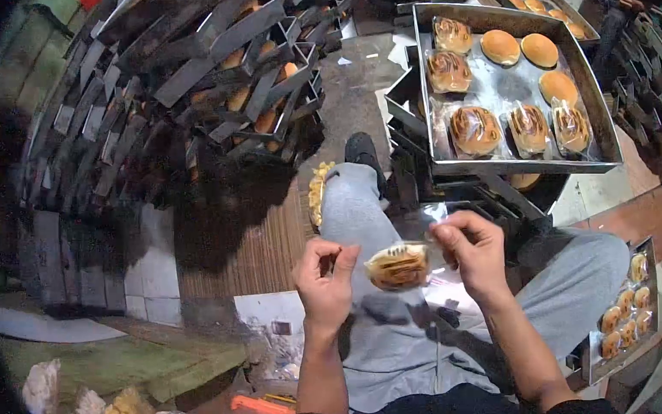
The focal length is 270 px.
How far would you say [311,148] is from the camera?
1.108 m

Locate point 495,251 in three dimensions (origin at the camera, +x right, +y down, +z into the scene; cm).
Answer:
(20.1, 5.8, 27.8)

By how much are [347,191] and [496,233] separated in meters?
0.280

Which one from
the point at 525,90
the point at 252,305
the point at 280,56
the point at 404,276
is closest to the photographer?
the point at 404,276

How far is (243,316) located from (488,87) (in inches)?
47.49

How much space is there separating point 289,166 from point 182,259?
2.484 feet

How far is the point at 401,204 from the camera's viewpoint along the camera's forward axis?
0.979 metres

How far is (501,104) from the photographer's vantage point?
1.382 ft

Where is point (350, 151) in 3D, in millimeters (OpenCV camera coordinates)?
(73, -212, 997)

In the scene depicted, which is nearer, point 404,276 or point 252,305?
point 404,276

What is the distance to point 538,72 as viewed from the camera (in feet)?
1.333

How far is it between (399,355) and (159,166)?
1.435 m

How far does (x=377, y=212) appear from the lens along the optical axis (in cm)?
49.3

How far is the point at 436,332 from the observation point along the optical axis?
45.8 cm

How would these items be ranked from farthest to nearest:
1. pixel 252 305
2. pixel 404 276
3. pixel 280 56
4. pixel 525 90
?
pixel 252 305, pixel 280 56, pixel 525 90, pixel 404 276

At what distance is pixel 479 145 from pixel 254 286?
1016mm

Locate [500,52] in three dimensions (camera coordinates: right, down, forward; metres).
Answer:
(0.355, -0.338, 0.414)

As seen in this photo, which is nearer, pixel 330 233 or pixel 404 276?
pixel 404 276

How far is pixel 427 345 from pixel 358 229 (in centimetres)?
26.5

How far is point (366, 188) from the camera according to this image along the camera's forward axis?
53.4cm

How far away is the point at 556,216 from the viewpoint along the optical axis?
0.734m

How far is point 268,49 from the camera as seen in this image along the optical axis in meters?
0.653
